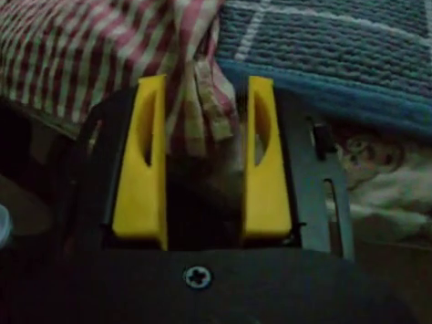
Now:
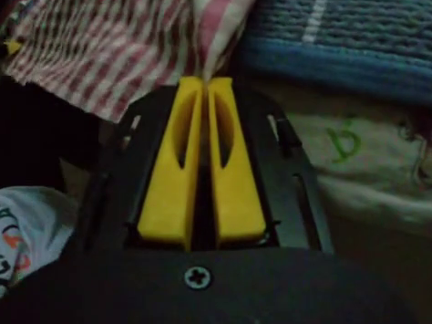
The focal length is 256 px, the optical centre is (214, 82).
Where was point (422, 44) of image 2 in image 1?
[341, 66]
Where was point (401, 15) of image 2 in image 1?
[324, 41]
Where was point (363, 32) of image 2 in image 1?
[288, 53]
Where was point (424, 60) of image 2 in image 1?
[341, 79]
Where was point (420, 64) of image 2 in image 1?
[338, 82]
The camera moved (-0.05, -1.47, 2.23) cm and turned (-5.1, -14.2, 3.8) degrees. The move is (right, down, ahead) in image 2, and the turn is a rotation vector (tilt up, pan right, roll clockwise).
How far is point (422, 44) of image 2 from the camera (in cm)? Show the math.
Match in image 1: (341, 66)
Lens distortion: too large to triangulate
Estimated depth ≈ 19.8 cm
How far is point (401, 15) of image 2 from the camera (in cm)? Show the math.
Match in image 1: (324, 41)
Lens distortion: too large to triangulate
Estimated depth ≈ 22.2 cm
